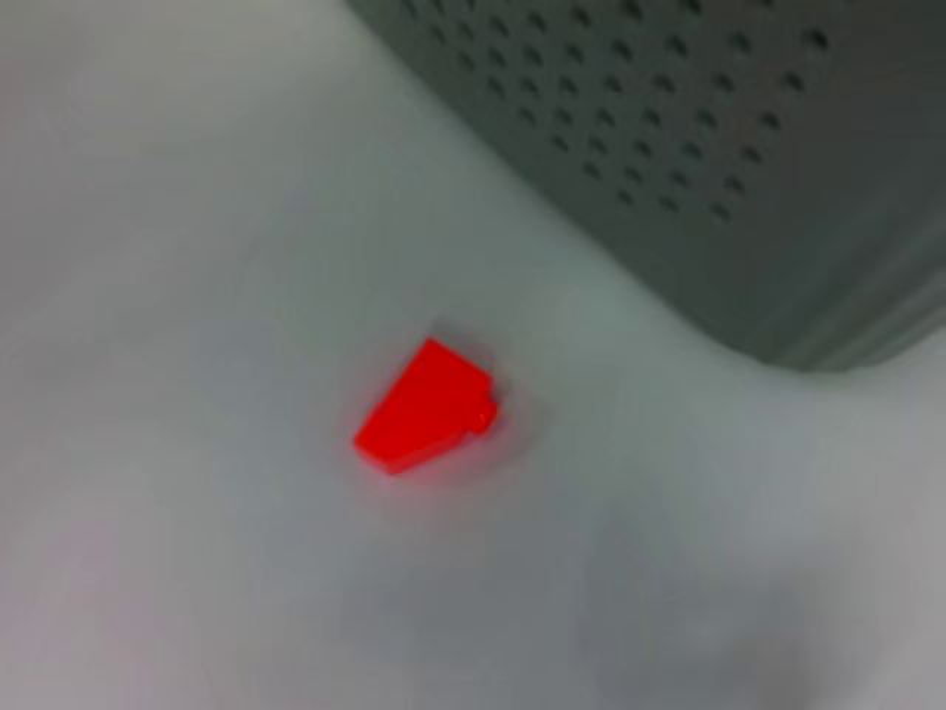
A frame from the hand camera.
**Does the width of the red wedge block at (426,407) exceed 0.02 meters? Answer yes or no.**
yes

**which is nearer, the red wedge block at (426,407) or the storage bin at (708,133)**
the storage bin

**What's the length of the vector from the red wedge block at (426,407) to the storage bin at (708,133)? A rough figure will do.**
4 inches

